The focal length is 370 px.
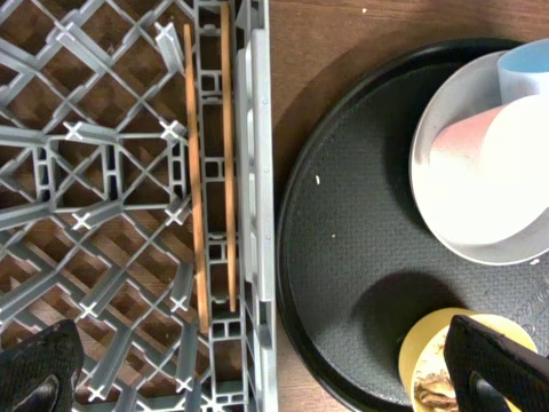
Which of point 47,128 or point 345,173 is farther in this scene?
point 345,173

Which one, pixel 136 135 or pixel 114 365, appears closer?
pixel 114 365

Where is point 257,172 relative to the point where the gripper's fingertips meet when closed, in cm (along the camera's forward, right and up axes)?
(12.4, -0.7, 5.4)

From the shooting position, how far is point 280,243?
31.7 centimetres

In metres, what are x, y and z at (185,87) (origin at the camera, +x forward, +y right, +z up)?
(0.280, -0.067, 0.090)

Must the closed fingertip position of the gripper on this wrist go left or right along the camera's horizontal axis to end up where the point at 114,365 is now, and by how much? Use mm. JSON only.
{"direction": "left", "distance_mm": 107}

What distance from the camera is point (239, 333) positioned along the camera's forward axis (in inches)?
12.57

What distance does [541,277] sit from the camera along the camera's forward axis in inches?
14.59

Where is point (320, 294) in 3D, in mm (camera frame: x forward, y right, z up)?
(336, 41, -80)

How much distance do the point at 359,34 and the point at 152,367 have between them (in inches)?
13.32

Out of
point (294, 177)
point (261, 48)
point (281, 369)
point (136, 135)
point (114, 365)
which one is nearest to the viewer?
point (261, 48)

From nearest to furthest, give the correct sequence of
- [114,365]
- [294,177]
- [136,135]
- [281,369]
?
[114,365] < [136,135] < [294,177] < [281,369]

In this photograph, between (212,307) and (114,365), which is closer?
(114,365)

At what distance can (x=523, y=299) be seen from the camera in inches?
14.59

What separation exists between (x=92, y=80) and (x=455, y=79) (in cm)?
29.2

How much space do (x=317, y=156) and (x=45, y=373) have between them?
270 mm

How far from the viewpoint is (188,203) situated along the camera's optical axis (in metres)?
0.298

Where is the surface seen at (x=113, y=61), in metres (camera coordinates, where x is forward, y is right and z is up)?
(0.275, -0.121, 0.109)

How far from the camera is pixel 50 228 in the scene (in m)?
0.296

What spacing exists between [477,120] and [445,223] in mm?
100

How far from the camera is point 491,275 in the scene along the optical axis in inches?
14.26

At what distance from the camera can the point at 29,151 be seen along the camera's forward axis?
10.84 inches

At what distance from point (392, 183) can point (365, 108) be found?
71 mm

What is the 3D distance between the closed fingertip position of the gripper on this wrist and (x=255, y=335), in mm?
159

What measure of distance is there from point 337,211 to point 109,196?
0.191 meters

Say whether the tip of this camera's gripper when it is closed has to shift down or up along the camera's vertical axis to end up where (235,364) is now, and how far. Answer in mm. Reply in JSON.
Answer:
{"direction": "down", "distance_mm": 108}

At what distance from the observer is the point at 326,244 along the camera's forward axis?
332 millimetres
